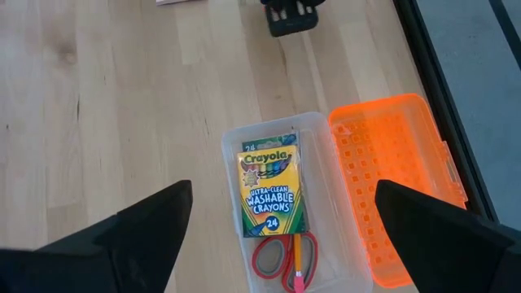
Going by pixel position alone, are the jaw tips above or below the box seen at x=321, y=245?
Above

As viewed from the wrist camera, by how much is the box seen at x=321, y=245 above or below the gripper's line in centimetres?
Down 17.1 centimetres

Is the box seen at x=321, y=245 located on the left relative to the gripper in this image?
No

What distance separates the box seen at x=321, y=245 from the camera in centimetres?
32.3 centimetres

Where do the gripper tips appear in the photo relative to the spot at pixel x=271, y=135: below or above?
Below

